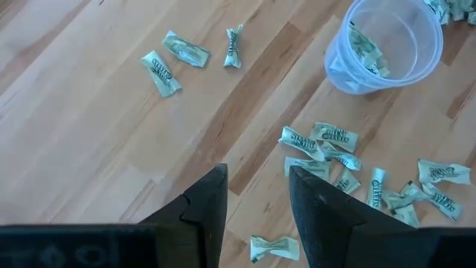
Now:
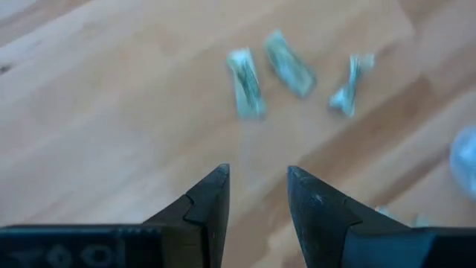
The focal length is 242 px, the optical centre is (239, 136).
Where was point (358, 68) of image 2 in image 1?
[234, 35]
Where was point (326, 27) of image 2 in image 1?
[204, 14]
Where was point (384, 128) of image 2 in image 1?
[271, 68]
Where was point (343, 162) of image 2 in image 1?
[248, 102]
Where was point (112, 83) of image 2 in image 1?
[67, 105]
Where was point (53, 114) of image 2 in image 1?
[33, 139]
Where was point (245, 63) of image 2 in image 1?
[154, 59]
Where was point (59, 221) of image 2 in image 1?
[61, 209]
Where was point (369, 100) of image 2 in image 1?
[253, 53]
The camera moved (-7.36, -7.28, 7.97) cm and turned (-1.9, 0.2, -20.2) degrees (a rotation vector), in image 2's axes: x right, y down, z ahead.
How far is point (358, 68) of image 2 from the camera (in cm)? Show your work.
In image 1: (234, 35)
Lens distortion: small
With the camera's turn undone = (234, 35) rotated by (1.9, -0.2, 20.2) degrees = (270, 30)
Disparity in x = 270 - 358 = -88 px
Pixels from centre = 270 - 239 = 31 px
Depth = (focal length * move right - pixels from centre * move ahead) / disparity = (242 * (-7.36) - 31 * 7.97) / (-88) = (-1781.12 - 247.07) / (-88) = -2028.19 / (-88) = 23.0 cm
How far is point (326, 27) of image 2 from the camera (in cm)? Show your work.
In image 1: (204, 14)
Lens distortion: small
With the camera's turn undone = (204, 14) rotated by (1.9, -0.2, 20.2) degrees = (249, -1)
Disparity in x = 249 - 326 = -77 px
Pixels from centre = 249 - 239 = 10 px
Depth = (focal length * move right - pixels from centre * move ahead) / disparity = (242 * (-7.36) - 10 * 7.97) / (-77) = (-1781.12 - 79.7) / (-77) = -1860.82 / (-77) = 24.2 cm
